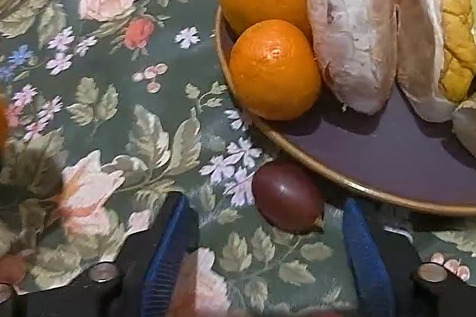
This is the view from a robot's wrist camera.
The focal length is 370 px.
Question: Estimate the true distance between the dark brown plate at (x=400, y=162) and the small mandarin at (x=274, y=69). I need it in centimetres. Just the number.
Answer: 5.6

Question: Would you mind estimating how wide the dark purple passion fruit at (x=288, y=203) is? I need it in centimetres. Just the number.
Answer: 2.1

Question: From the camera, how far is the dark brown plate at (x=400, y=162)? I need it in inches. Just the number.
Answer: 4.9

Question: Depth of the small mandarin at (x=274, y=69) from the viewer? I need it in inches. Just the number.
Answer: 4.4

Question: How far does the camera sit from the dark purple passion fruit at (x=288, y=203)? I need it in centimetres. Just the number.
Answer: 11.5

